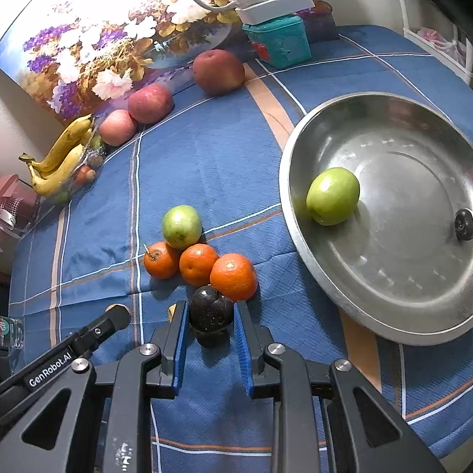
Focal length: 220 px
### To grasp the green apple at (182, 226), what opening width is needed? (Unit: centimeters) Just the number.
3.6

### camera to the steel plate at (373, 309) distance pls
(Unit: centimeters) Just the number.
12.1

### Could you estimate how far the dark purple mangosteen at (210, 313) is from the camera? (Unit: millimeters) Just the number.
117

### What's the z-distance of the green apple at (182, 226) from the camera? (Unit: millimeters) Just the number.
191

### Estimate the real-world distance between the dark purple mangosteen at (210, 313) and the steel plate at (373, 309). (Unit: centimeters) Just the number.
11.4

